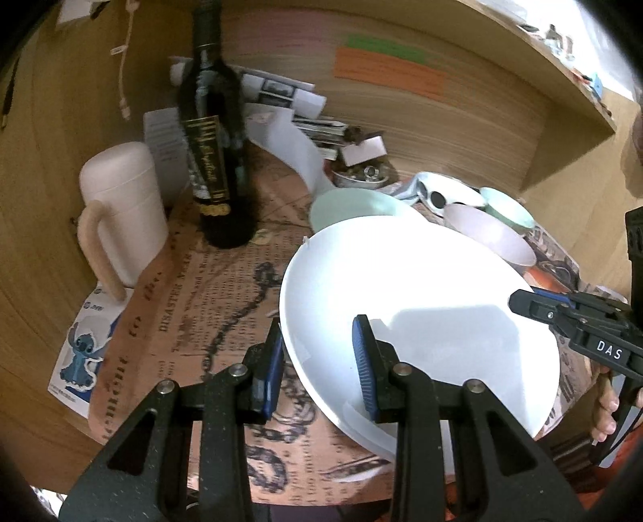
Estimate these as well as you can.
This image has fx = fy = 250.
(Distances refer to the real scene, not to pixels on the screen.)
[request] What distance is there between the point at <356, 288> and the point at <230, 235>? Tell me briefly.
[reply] Looks like 19.0 cm.
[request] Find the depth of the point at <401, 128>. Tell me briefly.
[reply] Maybe 41.2 cm.
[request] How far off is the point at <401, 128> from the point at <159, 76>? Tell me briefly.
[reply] Just about 42.7 cm.
